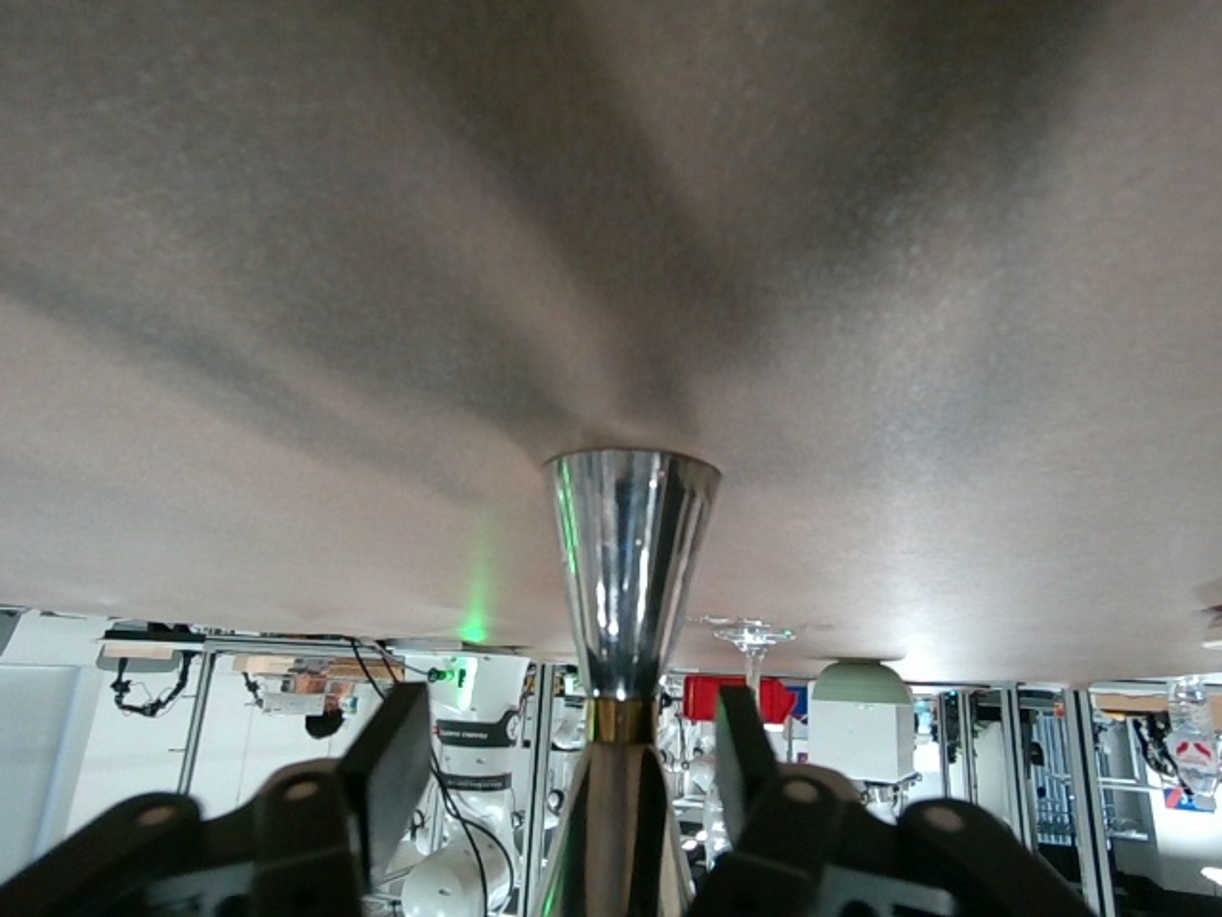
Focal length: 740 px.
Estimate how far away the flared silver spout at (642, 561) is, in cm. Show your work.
Actual size ≈ 5.1 cm
Opposite edges: (633, 451), (653, 695)
Apparent size = √((653 − 633)² + (695 − 451)²) = 245 px
Depth = focal length × actual size ÷ apparent size = 740 × 5.1 ÷ 245 = 15.4 cm
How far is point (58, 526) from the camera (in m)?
0.278
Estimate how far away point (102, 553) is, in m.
0.342
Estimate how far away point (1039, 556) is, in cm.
23.8
